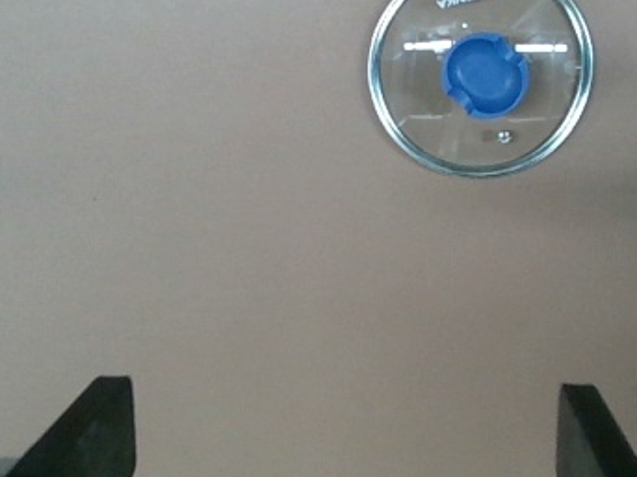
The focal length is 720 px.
Operator: Is the breadth of the blue knob smaller than 4 cm? (yes/no)
Robot: no
Operator: Where along the depth axis is the blue knob, counting from the camera?
Robot: 50.7 cm
